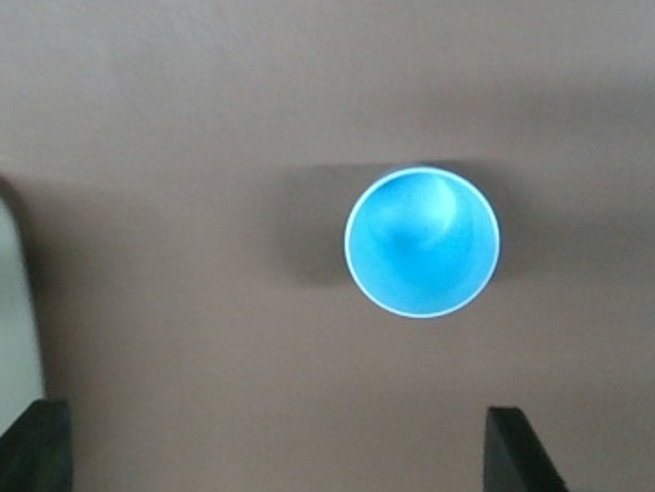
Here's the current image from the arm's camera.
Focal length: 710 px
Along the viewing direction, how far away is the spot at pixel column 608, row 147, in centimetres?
Its depth is about 41.6 cm.
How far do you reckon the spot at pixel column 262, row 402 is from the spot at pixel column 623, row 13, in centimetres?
About 32.7 cm.
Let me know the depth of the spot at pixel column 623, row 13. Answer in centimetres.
That's 39.5 cm.
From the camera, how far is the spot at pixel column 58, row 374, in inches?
Roughly 18.7 in.
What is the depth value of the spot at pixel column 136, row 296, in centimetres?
Maybe 45.7 cm.
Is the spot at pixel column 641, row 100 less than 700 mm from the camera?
Yep.
